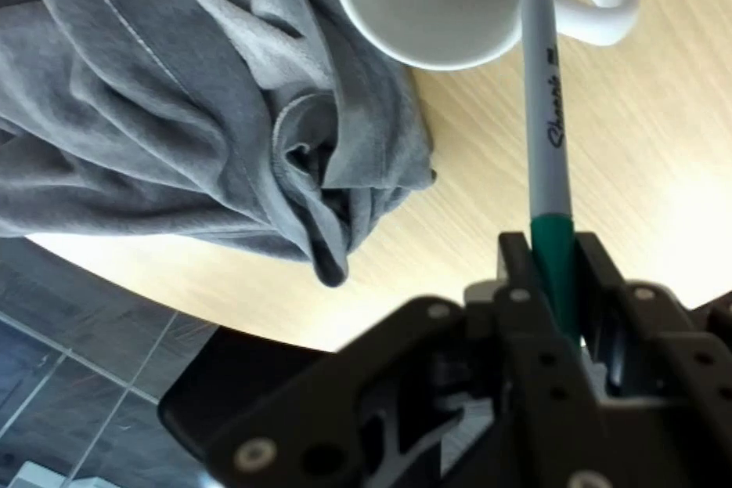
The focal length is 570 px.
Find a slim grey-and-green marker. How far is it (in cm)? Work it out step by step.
Position in the image: (543, 87)
Endpoints: (527, 159), (566, 156)
Size in the image = √((566 - 527)² + (159 - 156)²) = 39 px
Physical size ≈ 1.2 cm
Distance from the camera = focal length × physical size / size in the image = 570 × 1.2 / 39 = 17.5 cm
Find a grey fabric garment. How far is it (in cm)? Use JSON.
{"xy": [171, 103], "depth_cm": 36.6}
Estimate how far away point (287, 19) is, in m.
0.355
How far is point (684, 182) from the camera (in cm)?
40.9
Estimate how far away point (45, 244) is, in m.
0.619
